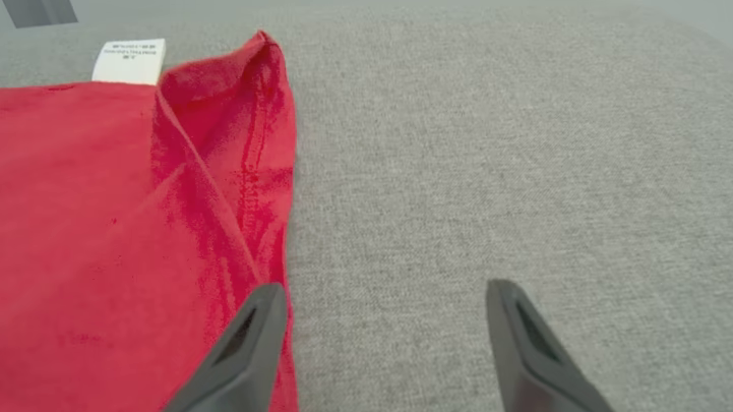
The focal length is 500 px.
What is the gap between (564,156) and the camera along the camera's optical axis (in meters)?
0.197

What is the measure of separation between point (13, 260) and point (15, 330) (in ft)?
0.099

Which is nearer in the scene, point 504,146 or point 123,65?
point 504,146

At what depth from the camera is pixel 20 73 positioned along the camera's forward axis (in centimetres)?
24.3

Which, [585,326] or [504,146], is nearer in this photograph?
[585,326]

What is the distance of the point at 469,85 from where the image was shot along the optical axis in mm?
238

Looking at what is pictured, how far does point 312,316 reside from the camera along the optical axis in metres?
0.136

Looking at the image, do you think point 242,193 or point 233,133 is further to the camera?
point 233,133

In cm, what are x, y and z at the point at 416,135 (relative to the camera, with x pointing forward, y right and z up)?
(20.4, 2.0, 2.7)

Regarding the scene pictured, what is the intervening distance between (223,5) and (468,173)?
1.704 feet

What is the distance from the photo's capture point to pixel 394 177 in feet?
0.602

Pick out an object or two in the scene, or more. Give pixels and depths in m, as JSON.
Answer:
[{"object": "white label", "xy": [128, 61], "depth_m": 0.227}]

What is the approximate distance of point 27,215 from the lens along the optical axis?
0.525 ft

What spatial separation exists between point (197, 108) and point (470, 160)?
0.333ft

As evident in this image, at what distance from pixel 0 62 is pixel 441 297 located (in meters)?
0.255

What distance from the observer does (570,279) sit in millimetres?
148

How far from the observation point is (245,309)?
0.313 ft

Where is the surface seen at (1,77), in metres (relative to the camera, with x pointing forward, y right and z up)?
(0.242, -0.174, 0.061)
